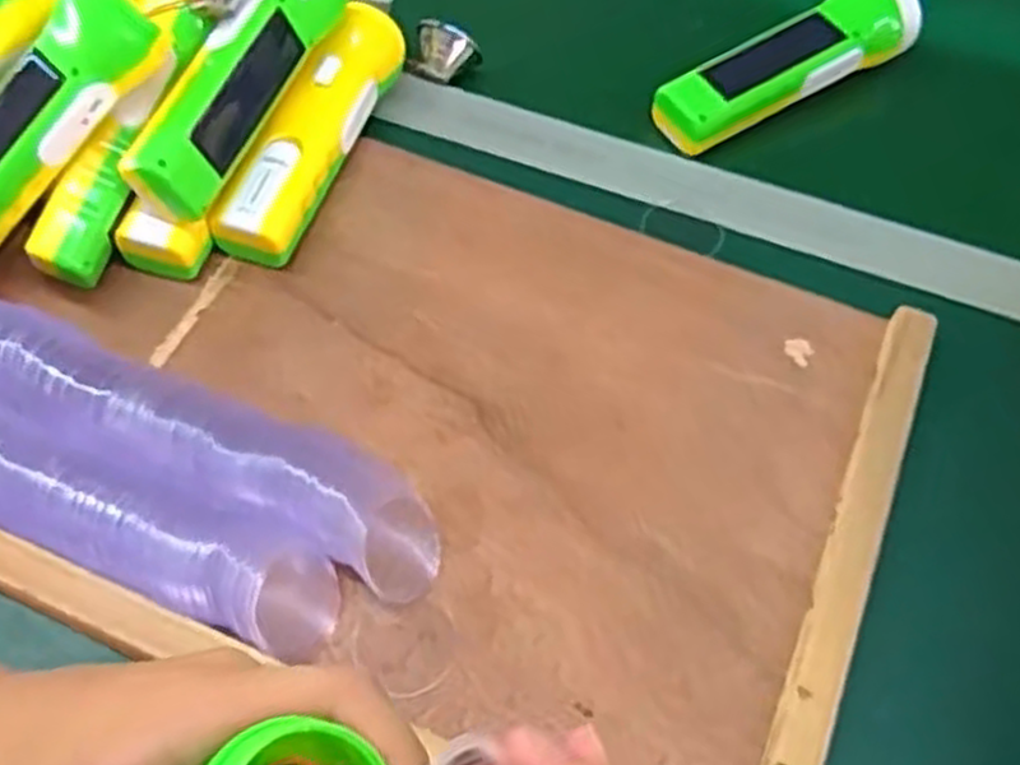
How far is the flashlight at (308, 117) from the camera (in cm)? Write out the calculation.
Opposite edges: (382, 9), (235, 258)
Real size ≈ 15.9 cm
Size in pixels = √((382 − 235)² + (258 − 9)²) = 289 px
Focal length ≈ 960 px
Distance = focal length × real size ÷ size in pixels = 960 × 15.9 ÷ 289 = 52.8 cm
